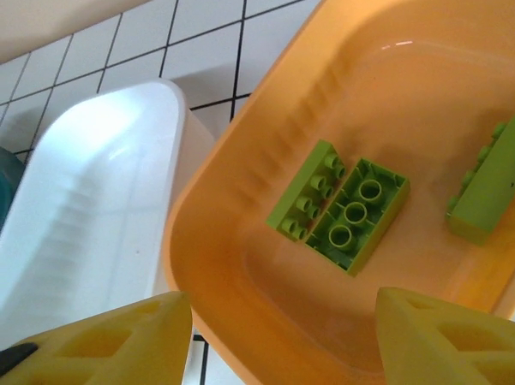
Scanning the gripper left-to-right across the camera view, does it line up with the lime green studded brick near <347, 233> before or after crossing where it is now?
A) before
B) after
B) after
Suppose this photo were printed on window glass so it reads correctly from indoors. Seen from indoors, is the lime green lego near <490, 186> to the right or left of the lime green studded brick near <347, 233>?
A) right
B) left
A) right
